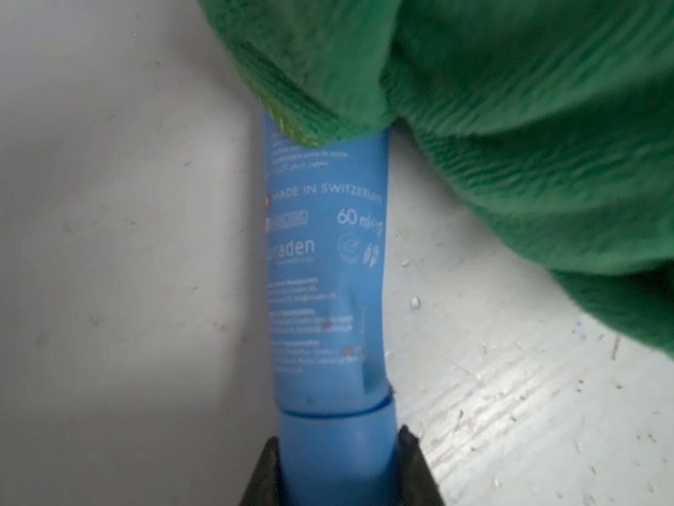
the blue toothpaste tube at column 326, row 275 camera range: 8.2 cm
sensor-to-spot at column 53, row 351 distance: 9.3 cm
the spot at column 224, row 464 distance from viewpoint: 9.6 cm
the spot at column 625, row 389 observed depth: 11.2 cm
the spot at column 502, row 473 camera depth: 10.4 cm
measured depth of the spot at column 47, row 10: 10.0 cm
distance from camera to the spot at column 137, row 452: 9.3 cm
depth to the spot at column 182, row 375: 9.7 cm
